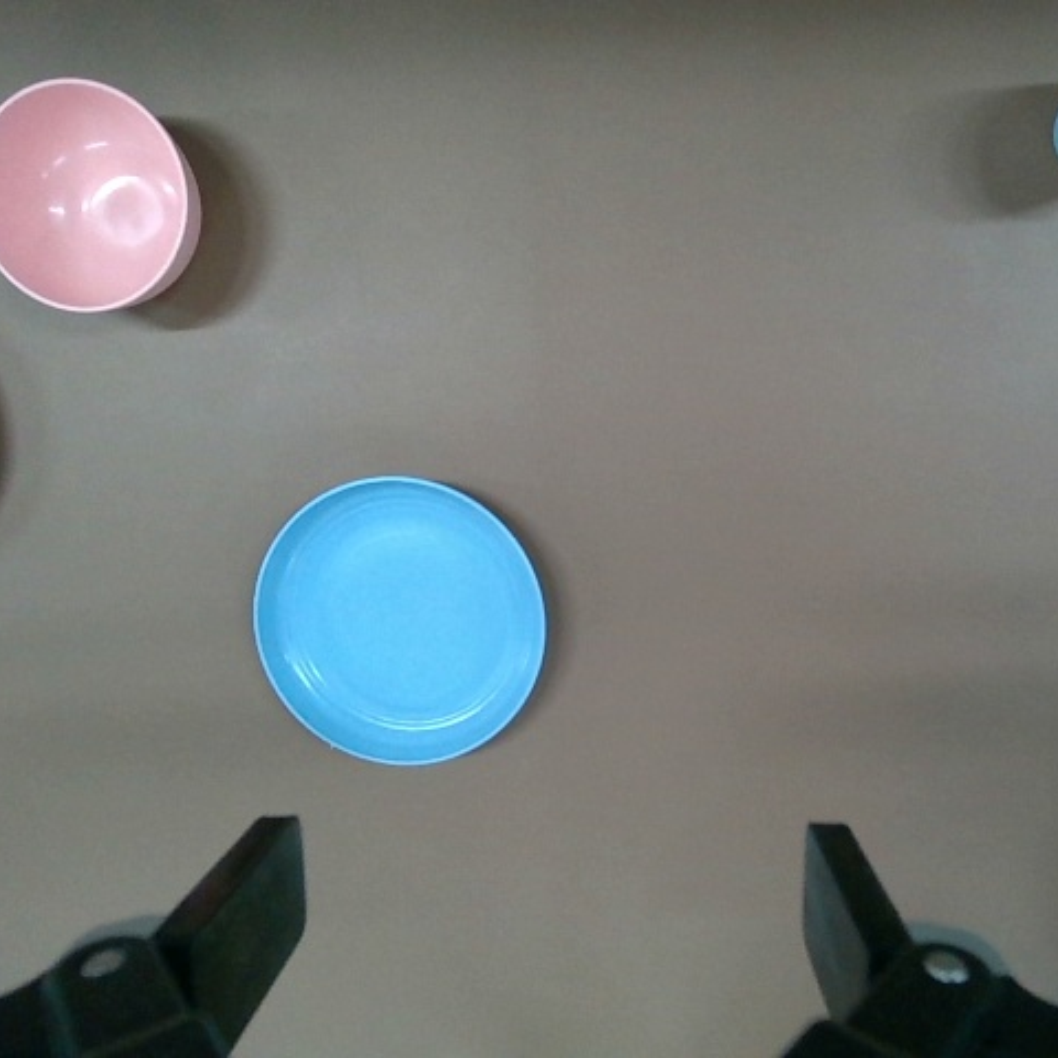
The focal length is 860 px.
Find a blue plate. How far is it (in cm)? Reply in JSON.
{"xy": [397, 620], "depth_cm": 58.9}
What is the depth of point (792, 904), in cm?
60.8
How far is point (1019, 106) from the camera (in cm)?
52.8
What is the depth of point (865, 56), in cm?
52.8
